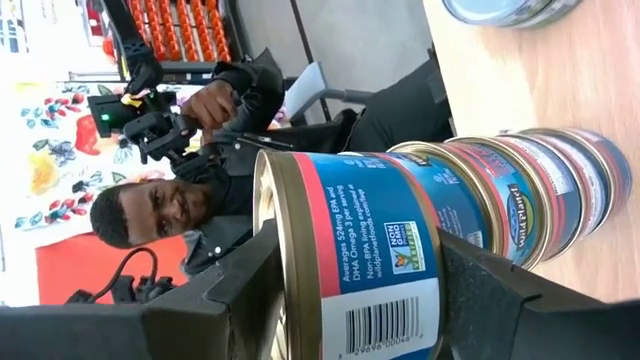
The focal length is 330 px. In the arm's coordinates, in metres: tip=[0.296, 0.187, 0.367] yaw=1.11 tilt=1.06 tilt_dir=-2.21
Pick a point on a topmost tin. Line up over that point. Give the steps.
Topmost tin: pixel (349, 270)
Going straight down, the gripper lands at: (610, 181)
Gap right in the image: about 0.023 m (as if seen from straight overhead; perspective puts the point's pixel left of the landing spot)
Gap up in the image: about 0.003 m
Image right, in the arm's axes = (cos(yaw), sin(yaw)) = (cos(1.11), sin(1.11)) = (0.445, 0.896)
Image up, in the arm's axes = (-sin(yaw), cos(yaw)) = (-0.896, 0.445)
Move = gap right * image right + gap up * image up = 0.023 * (0.445, 0.896) + 0.003 * (-0.896, 0.445) = (0.008, 0.022) m
Target = tip + move = (0.296, 0.187) + (0.008, 0.022) = (0.304, 0.209) m
Distance to move = sqrt(0.008^2 + 0.022^2) = 0.023 m
Lined up before moving (within 0.02 m)? 0.023 >= 0.02, so no
